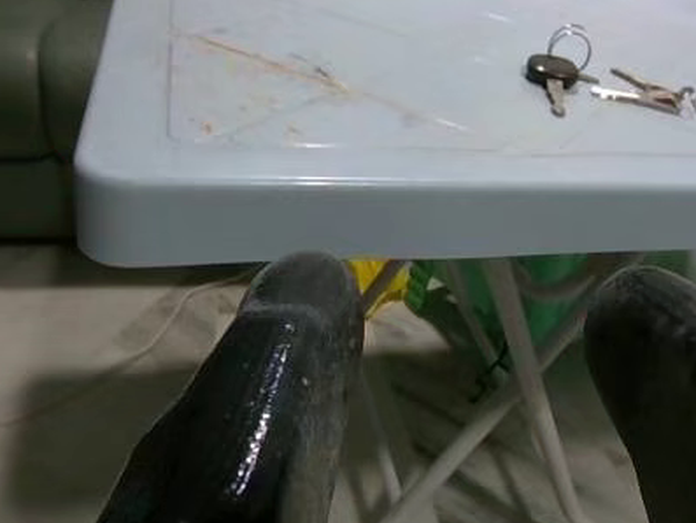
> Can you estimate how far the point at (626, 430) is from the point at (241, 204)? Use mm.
approx. 223 mm
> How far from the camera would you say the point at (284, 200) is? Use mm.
approx. 298 mm
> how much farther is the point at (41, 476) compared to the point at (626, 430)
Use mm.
approx. 937 mm
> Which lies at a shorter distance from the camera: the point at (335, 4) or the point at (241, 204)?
the point at (241, 204)
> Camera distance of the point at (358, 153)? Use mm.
approx. 318 mm
